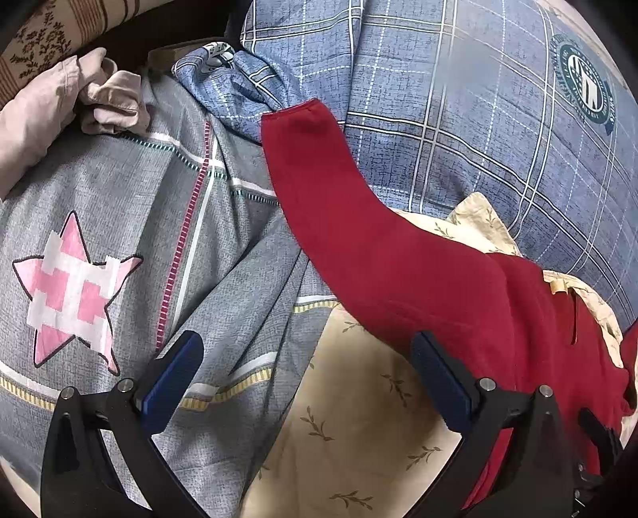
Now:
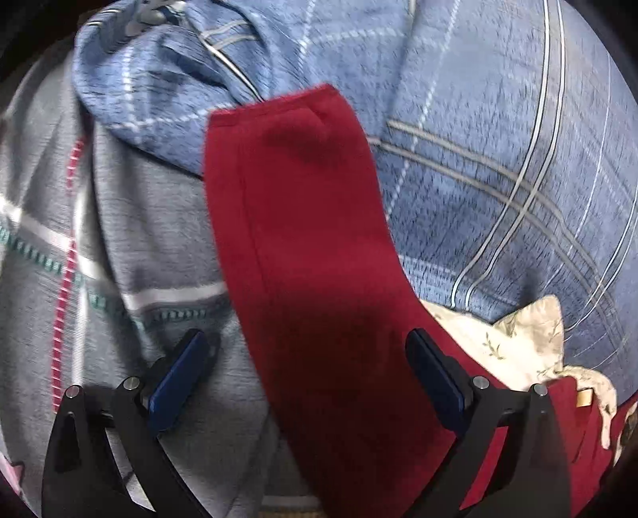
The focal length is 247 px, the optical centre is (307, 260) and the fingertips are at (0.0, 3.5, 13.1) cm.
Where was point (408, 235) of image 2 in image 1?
[371, 171]
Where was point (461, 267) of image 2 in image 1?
[409, 186]
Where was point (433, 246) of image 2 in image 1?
[387, 175]
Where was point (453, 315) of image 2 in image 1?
[412, 214]
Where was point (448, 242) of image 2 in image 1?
[395, 170]
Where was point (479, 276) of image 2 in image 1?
[422, 189]
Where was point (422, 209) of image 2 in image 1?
[374, 154]
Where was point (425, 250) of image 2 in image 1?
[383, 178]
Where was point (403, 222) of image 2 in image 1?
[366, 164]
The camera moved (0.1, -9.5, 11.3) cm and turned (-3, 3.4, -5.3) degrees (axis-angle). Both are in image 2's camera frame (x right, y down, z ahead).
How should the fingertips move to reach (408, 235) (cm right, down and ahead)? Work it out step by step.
Same point in image 1: (371, 171)
Lens distortion: too large to triangulate
Depth by eye ≈ 15.5 cm
Right of the camera ≈ 6.8 cm
Down from the camera ≈ -1.7 cm
From the fingertips = (right, down, depth) − fingertips = (6.8, -1.7, 15.5) − (0.0, 3.5, 13.1) = (6.8, -5.2, 2.4) cm
Would closing now pinch that exact spot? no
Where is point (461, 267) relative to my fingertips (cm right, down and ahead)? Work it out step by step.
Same point in image 1: (409, 186)
Lens distortion: too large to triangulate
Depth by eye ≈ 15.2 cm
Right of the camera ≈ 11.1 cm
Down from the camera ≈ 0.5 cm
From the fingertips = (right, down, depth) − fingertips = (11.1, 0.5, 15.2) − (0.0, 3.5, 13.1) = (11.1, -3.0, 2.1) cm
Would closing now pinch that exact spot? no
